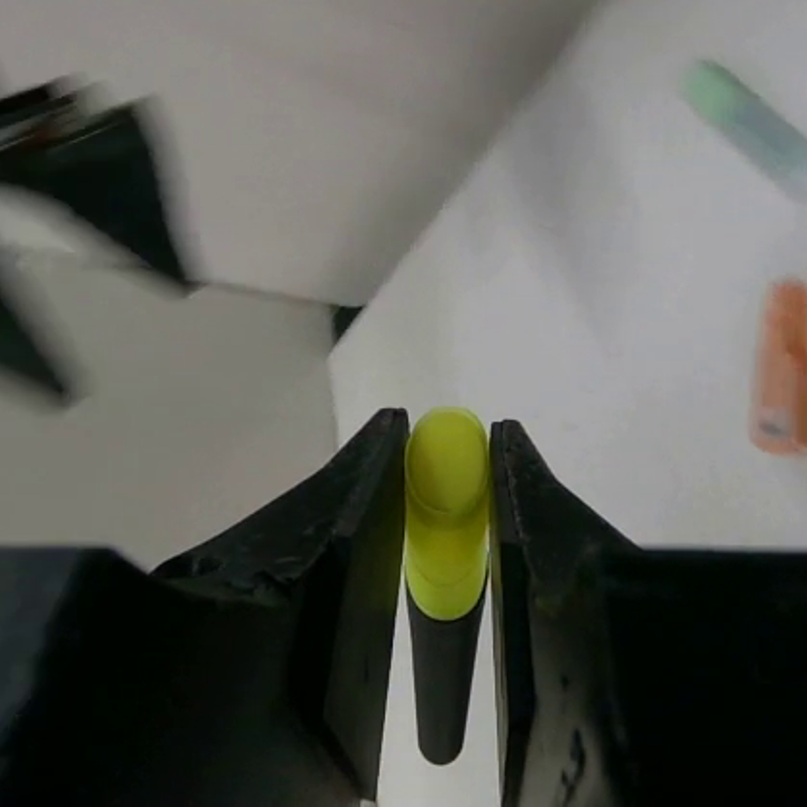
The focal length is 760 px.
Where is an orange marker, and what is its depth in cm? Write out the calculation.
Pixel: (782, 416)
Endpoints: (782, 282), (782, 453)
Apparent span = 453 - 282 = 171 px
Actual span ≈ 8.6 cm
Distance = focal length · actual span / apparent span = 760 · 8.6 / 171 = 38.2 cm
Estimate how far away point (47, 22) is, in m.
0.536
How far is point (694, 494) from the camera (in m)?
0.408
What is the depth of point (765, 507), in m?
0.372
